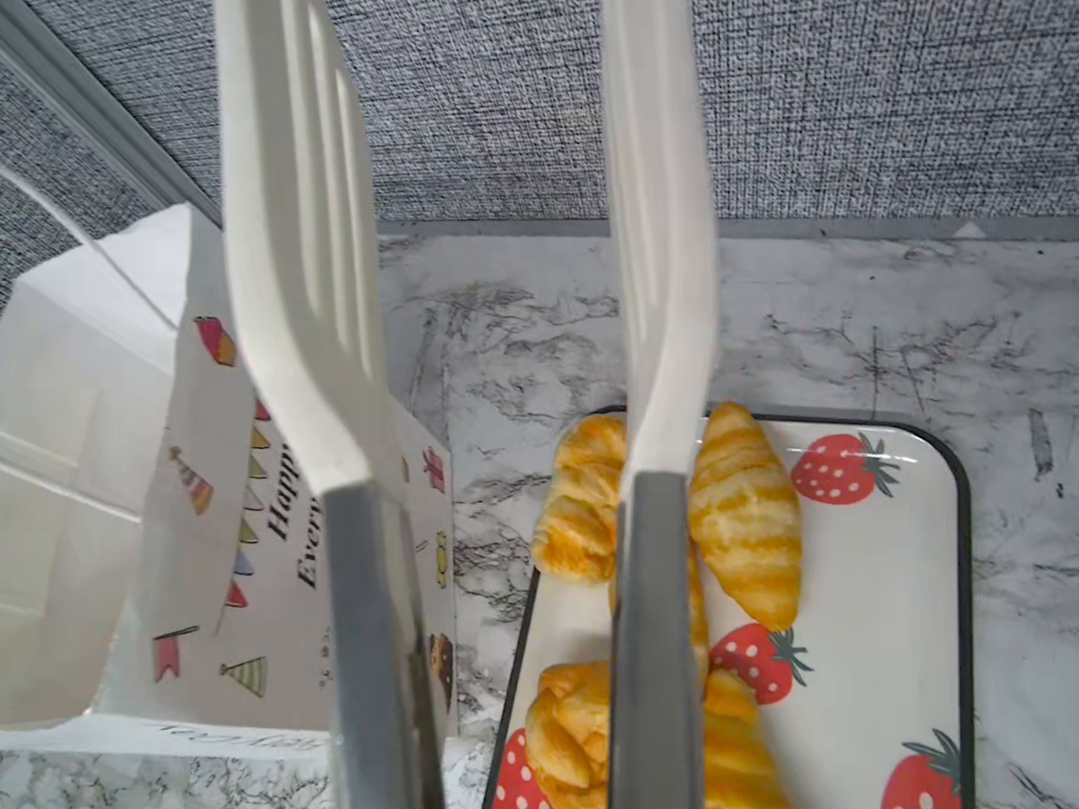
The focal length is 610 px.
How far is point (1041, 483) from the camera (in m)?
0.38
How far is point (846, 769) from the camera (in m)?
0.35
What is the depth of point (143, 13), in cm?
54.4
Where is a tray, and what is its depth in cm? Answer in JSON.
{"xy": [879, 702], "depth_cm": 35.7}
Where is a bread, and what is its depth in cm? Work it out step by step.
Location: (745, 521)
Opposite edges: (744, 408), (744, 609)
Apparent size = 609 - 408 = 201 px
Real size: about 12.4 cm
Distance from the camera = focal length * real size / apparent size = 610 * 12.4 / 201 = 37.6 cm
